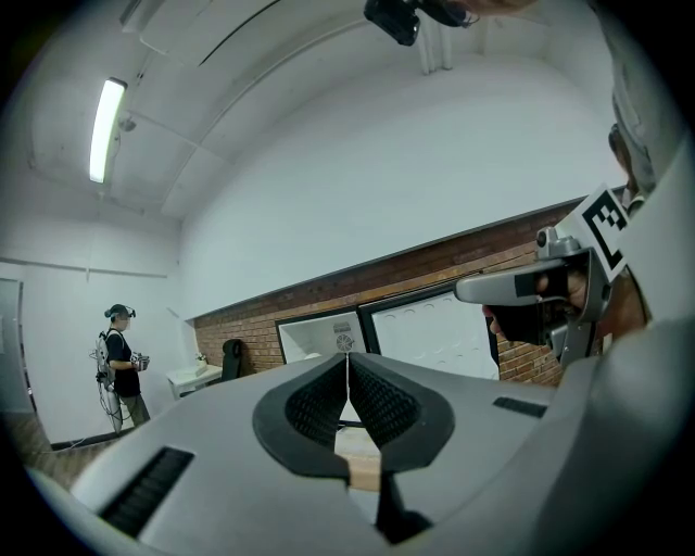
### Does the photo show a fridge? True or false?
true

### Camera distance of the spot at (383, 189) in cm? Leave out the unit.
80.9

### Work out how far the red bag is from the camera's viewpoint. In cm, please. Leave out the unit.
not found

